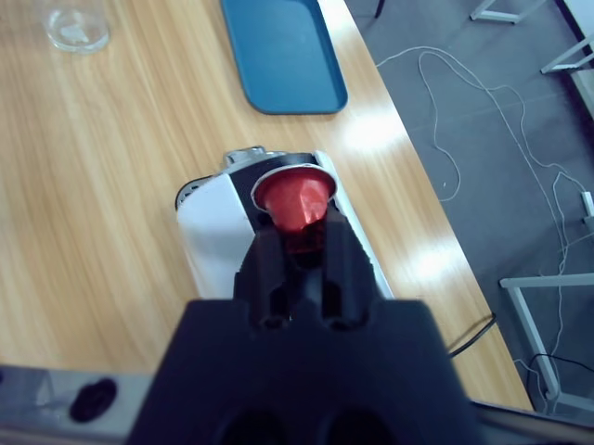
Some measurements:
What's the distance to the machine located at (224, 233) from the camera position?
132 millimetres
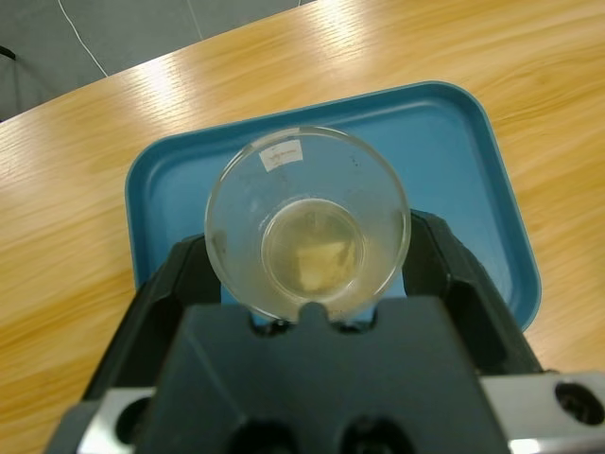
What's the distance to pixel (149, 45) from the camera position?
1078 millimetres
